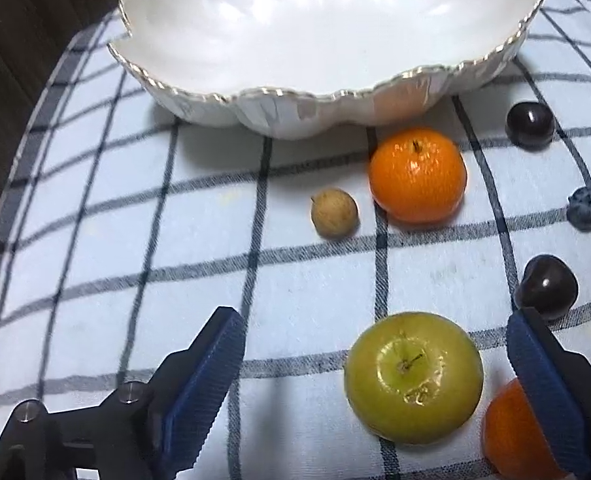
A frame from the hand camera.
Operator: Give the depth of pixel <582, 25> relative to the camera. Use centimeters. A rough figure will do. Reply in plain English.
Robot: The depth of pixel <582, 25> is 24 centimeters.
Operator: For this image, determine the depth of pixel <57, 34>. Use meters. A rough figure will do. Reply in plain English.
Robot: From the viewpoint of this photo, pixel <57, 34> is 0.71 meters away.
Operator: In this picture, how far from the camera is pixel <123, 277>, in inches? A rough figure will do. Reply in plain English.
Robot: Along the camera's viewing axis, pixel <123, 277> is 8 inches out.
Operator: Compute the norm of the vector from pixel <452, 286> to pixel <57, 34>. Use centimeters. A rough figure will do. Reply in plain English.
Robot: Measured in 3D, the distance from pixel <452, 286> to pixel <57, 34> is 95 centimeters.
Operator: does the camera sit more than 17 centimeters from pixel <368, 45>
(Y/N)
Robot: Y
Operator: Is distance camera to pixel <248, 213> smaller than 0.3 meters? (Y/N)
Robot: Y
